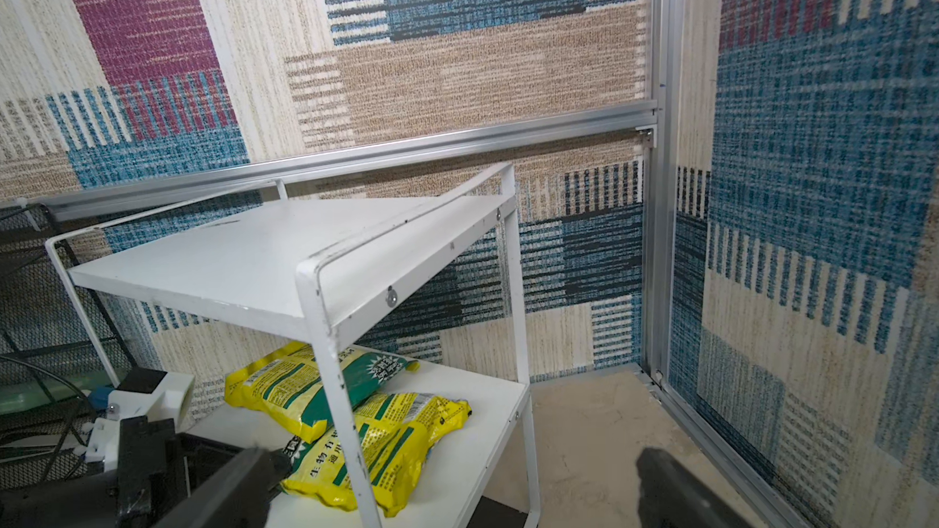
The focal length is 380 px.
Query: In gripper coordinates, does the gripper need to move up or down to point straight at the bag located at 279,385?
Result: down
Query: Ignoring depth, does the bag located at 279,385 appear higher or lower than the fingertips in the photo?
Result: higher
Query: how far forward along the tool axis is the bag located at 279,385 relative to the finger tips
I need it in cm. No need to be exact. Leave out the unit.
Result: 22
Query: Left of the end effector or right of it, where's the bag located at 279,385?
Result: left
